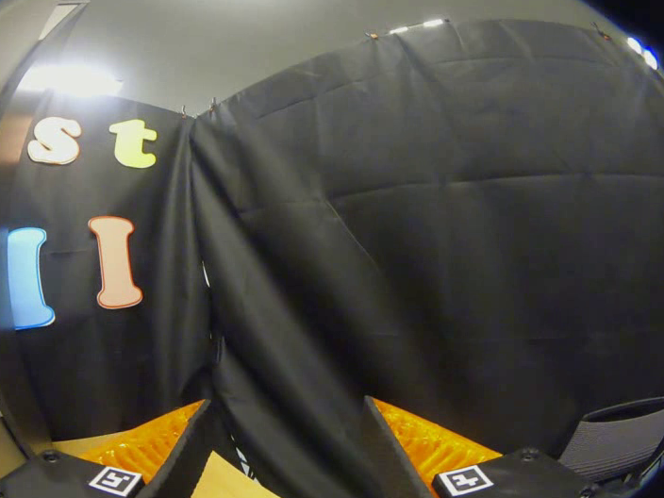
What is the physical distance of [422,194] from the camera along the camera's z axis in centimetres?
60.4

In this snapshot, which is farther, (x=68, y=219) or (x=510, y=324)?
(x=68, y=219)

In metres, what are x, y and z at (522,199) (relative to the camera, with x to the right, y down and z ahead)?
(0.375, -0.118, 0.500)

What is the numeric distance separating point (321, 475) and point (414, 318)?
1.925 feet

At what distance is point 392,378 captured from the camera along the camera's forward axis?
60.1cm

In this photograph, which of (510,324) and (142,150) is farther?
(142,150)

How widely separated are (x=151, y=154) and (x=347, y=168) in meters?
0.737

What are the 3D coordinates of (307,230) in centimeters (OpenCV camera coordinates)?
(-6.0, -5.1, 72.9)

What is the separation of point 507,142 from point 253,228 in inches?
27.17

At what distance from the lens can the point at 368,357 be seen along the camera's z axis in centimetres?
63.1

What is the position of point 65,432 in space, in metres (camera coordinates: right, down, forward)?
(-0.687, 0.537, 0.403)

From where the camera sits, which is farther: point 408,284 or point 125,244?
point 125,244

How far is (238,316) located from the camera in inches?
31.37

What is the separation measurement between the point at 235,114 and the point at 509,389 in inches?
47.55

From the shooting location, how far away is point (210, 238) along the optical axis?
884 mm

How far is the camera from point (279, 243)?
766 millimetres

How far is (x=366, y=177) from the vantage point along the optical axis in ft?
2.197

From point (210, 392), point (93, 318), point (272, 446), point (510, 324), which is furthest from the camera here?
point (210, 392)

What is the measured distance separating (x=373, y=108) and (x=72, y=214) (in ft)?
2.811

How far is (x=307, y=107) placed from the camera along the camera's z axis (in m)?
0.783

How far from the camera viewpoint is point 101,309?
601 mm

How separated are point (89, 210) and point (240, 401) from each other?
2.619 feet

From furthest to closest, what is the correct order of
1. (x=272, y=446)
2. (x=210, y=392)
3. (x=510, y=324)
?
(x=210, y=392) → (x=272, y=446) → (x=510, y=324)
